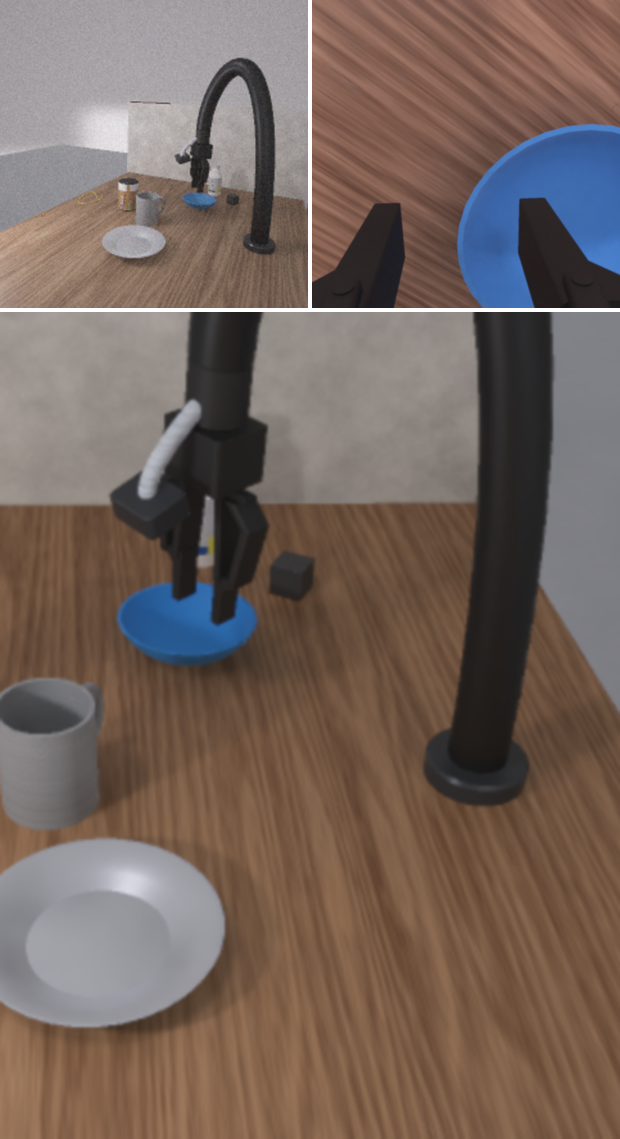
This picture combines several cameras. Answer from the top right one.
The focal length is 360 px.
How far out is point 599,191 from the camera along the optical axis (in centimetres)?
22.4

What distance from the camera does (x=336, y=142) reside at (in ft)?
0.674

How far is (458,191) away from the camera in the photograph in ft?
0.724

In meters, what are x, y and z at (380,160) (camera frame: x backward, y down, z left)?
(-0.211, 0.004, 0.051)

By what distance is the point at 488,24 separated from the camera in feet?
0.632

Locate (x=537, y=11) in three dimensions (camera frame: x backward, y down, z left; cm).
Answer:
(-19.3, -7.7, -3.9)

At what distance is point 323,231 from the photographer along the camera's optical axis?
8.73 inches

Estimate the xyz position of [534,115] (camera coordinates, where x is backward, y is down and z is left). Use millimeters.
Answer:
(-210, -22, -40)

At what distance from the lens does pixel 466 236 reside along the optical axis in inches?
7.76

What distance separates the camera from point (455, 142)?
8.31 inches

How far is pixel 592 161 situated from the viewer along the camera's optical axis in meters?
0.214

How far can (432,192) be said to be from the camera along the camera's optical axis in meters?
0.220

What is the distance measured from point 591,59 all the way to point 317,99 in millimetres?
156
